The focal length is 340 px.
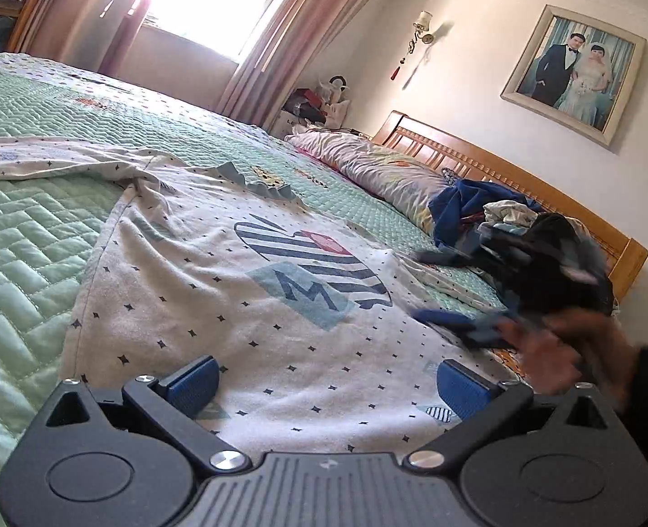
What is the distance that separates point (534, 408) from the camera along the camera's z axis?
0.249 ft

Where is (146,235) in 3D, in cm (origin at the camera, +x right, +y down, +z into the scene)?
(-11.2, -1.9, 19.3)

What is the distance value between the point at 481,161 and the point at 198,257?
173.8 cm

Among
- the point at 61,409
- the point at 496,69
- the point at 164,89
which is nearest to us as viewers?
the point at 61,409

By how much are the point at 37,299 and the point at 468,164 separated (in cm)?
185.8

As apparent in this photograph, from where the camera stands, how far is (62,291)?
119 millimetres

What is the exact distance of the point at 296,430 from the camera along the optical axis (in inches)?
5.03

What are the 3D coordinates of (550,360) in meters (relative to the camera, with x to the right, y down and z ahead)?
(0.177, 0.074, 0.215)

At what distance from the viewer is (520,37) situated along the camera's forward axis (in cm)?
153.4

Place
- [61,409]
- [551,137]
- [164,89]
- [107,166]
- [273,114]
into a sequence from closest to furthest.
[61,409]
[107,166]
[551,137]
[164,89]
[273,114]

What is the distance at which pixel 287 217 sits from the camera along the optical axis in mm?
413

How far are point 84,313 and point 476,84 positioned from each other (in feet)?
7.47

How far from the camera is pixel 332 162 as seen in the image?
1.56 meters

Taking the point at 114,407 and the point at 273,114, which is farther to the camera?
the point at 273,114

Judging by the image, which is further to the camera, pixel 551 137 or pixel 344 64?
pixel 344 64

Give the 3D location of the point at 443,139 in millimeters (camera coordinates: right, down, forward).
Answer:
(682, -717, 1782)

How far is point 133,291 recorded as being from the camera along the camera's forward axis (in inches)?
5.62

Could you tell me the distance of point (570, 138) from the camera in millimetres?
1351

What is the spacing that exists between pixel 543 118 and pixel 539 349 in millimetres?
1835

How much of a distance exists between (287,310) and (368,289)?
0.13 m

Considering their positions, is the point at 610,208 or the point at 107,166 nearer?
the point at 107,166

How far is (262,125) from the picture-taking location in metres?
2.38

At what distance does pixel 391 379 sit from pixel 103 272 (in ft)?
0.57
